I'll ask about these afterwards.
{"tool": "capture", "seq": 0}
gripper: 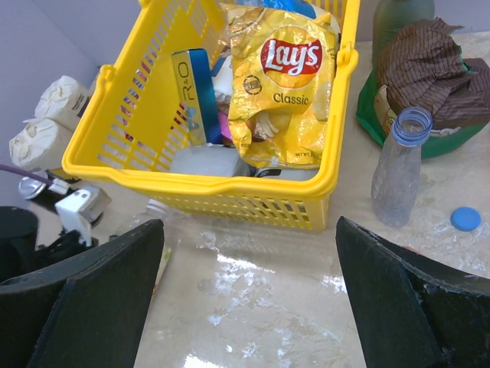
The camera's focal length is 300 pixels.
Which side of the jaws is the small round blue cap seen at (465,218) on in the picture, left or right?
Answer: right
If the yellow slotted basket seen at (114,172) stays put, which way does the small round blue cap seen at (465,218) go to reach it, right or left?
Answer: left
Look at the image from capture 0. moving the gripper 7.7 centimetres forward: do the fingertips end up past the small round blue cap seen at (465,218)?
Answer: no
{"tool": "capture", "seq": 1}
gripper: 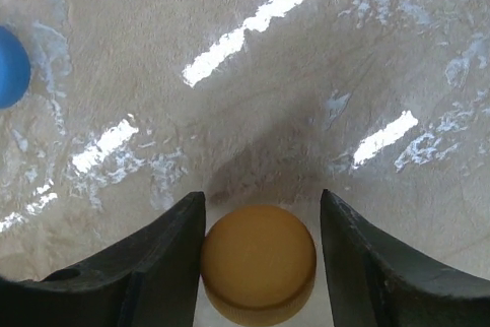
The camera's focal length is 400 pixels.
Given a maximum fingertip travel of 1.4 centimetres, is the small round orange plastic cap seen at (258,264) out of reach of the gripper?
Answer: yes
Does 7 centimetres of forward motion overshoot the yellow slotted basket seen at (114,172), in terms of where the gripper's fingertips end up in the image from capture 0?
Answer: no
